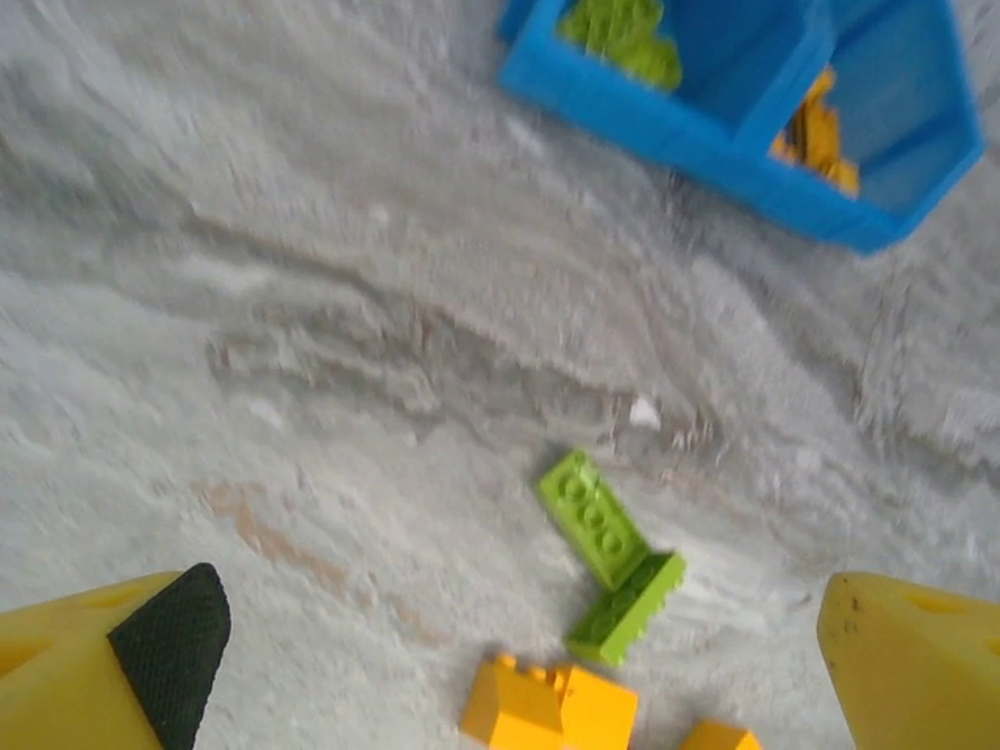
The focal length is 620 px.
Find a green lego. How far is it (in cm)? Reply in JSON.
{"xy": [613, 625], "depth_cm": 27.8}
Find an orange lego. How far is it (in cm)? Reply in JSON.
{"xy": [564, 707], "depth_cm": 26.4}
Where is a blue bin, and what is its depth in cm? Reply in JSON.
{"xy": [911, 133], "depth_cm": 43.0}
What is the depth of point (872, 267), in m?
0.498
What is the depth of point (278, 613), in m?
0.240
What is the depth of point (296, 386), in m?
0.268
